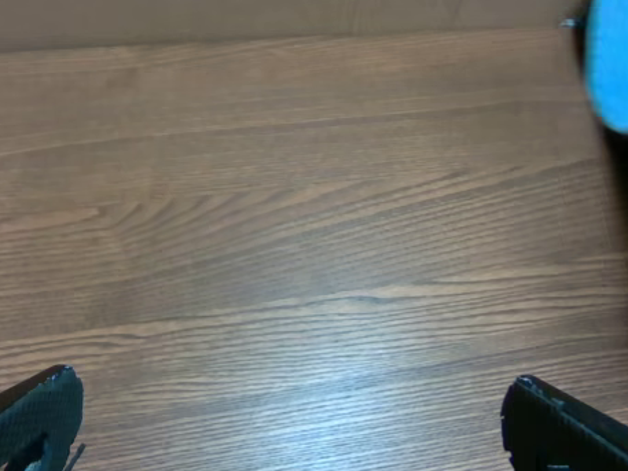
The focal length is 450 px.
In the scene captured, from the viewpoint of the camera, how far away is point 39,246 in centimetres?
37.7

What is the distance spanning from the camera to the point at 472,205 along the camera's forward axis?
1.488 ft

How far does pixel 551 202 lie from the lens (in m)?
0.467

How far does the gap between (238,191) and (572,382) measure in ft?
1.082

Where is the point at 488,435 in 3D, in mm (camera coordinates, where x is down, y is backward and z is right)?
(147, -332, 128)

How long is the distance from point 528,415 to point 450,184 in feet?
1.313

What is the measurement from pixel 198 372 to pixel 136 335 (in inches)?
2.30

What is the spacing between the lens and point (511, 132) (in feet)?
1.708

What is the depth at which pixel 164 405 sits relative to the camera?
318 mm

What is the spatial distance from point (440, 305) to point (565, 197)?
7.94 inches

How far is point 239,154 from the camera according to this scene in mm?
460

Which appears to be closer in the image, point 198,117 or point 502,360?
point 502,360

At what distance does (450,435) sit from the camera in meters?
0.329

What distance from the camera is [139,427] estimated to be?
1.012ft

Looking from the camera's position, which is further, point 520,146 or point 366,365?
point 520,146

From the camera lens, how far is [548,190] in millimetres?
476

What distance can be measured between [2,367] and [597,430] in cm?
37.7

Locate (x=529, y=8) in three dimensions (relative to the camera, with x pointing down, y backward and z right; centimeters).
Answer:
(-31.6, -62.7, 30.0)

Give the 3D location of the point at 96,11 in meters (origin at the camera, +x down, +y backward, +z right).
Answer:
(-0.261, -0.503, -0.253)

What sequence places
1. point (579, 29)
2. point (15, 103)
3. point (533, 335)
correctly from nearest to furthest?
point (533, 335), point (15, 103), point (579, 29)

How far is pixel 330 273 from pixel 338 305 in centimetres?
3.0

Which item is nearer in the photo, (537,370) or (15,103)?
(537,370)

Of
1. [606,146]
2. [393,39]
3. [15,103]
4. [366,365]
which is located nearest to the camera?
[366,365]
